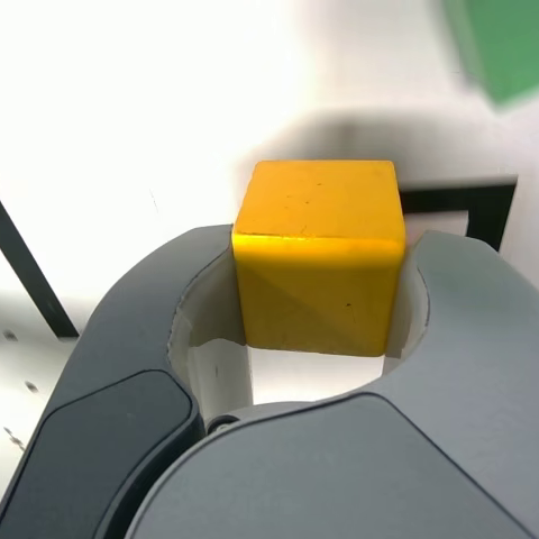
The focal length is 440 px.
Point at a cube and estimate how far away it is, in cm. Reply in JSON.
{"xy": [321, 253], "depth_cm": 10.4}
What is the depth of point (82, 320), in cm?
30.7
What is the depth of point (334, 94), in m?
0.19
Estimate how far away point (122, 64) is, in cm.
19.0
